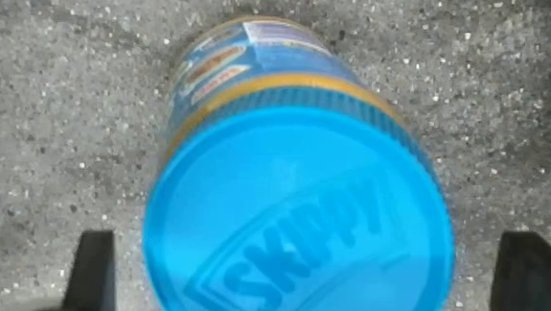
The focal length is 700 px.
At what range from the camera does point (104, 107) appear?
279 millimetres

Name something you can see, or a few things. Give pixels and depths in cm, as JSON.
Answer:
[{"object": "round bright-blue cap", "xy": [299, 245], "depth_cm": 16.3}, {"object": "short jar", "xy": [237, 57], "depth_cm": 20.9}]

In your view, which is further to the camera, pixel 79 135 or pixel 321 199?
pixel 79 135

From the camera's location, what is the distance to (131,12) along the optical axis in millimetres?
268

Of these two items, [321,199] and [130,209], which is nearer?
[321,199]

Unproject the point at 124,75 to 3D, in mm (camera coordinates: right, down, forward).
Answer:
(-61, -32, 276)

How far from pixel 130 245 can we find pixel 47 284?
0.141 feet

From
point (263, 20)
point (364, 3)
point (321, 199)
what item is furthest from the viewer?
point (364, 3)

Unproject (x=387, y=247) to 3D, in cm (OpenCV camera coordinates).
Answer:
(2.5, 2.1, 16.4)

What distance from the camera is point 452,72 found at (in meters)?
0.29

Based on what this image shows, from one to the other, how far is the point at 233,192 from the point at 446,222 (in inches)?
1.88

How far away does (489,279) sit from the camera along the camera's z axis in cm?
33.1

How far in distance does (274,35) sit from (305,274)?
0.09m

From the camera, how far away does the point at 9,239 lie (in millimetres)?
294

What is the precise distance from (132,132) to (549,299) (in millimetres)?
183

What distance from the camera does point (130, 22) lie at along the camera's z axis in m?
0.27

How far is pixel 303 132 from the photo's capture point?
15.7cm

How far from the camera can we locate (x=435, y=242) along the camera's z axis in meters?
0.17
